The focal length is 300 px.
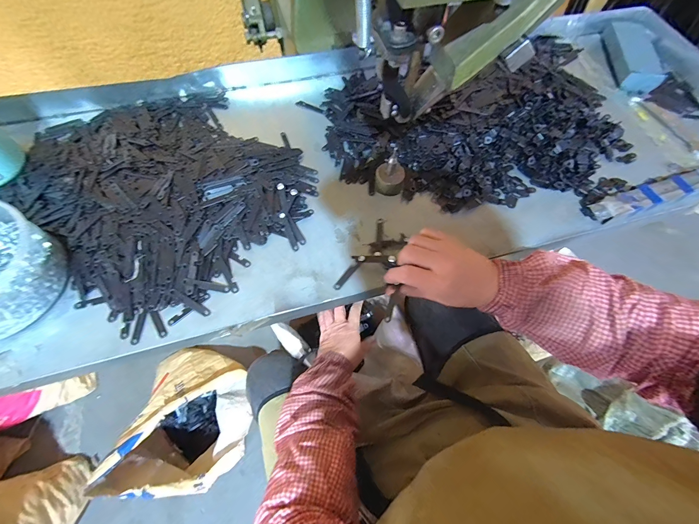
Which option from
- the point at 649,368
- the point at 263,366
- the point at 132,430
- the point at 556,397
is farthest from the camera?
the point at 132,430

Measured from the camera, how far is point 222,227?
37.8 cm

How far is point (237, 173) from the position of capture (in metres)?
0.401

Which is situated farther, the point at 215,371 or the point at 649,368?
the point at 215,371

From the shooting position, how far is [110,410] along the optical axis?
1.026 meters

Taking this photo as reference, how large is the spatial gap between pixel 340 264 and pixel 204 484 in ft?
2.517

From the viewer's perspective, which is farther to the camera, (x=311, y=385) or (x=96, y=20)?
(x=96, y=20)

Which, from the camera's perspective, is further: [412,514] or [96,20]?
[96,20]

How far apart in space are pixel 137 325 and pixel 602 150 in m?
0.684

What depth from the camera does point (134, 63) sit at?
1.074 metres

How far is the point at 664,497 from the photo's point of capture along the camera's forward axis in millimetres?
168

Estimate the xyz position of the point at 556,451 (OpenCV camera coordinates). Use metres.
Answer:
(0.158, 0.144, 0.226)

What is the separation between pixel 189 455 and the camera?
94.4cm

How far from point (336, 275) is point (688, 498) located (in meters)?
0.308

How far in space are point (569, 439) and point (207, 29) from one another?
140.5 cm

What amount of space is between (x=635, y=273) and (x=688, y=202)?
1471 mm

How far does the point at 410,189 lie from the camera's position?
421 millimetres

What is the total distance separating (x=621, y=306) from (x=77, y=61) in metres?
1.598

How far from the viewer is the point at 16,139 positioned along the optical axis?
437 millimetres

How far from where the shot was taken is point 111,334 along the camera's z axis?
33.1cm

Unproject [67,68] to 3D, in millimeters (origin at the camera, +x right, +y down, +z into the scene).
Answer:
(-984, -673, 1037)

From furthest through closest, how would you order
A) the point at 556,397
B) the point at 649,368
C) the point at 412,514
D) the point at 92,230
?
the point at 556,397, the point at 92,230, the point at 649,368, the point at 412,514

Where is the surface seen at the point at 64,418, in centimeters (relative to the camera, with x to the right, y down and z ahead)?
(-98.5, 54.1, 102.8)
